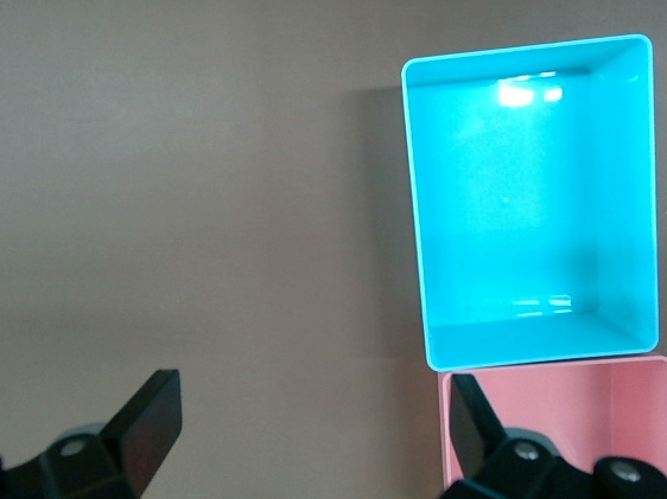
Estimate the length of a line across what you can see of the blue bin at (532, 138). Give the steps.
True span ≈ 24.9 cm
Opposite edges: (414, 213), (654, 192)
Span in the image = sqrt((654 - 414)^2 + (213 - 192)^2) = 241 px
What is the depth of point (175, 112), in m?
0.553
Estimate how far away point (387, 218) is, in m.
0.561
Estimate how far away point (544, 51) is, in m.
0.455
